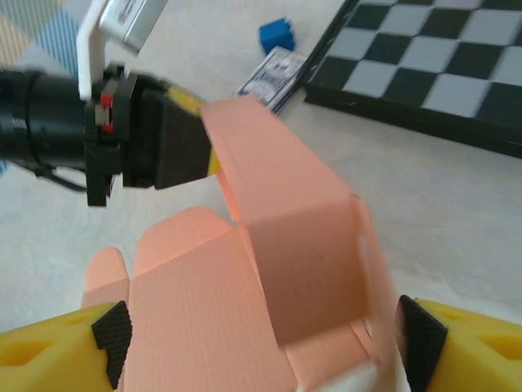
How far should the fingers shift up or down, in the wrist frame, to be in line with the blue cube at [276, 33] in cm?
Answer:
up 8.1 cm
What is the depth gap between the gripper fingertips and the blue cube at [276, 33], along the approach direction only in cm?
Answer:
39.9 cm
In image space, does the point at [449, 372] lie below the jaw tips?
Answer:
yes
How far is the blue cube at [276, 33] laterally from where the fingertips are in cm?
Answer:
right 2.1 cm
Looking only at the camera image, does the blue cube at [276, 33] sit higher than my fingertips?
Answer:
yes
